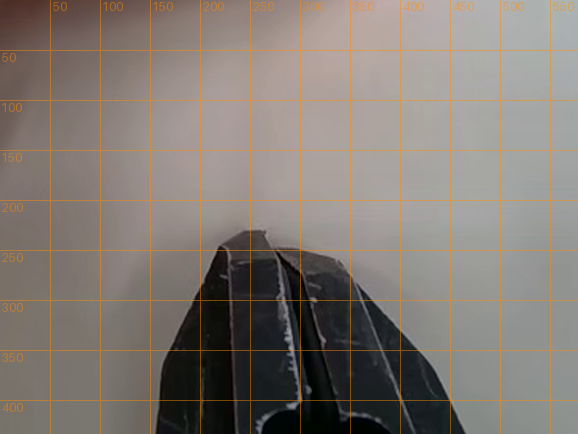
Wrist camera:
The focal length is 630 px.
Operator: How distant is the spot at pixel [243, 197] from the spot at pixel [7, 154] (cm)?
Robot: Approximately 4.9cm.
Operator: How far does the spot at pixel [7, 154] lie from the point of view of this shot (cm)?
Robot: Approximately 12.0cm.
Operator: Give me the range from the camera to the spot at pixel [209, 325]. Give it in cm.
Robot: Approximately 6.9cm.
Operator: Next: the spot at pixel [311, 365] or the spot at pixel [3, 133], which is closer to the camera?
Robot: The spot at pixel [311, 365].
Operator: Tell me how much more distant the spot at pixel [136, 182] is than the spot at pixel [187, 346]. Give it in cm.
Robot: Approximately 4.6cm.
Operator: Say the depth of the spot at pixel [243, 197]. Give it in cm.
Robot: Approximately 11.1cm.
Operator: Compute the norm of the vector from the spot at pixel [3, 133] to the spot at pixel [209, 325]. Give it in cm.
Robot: Approximately 7.7cm.
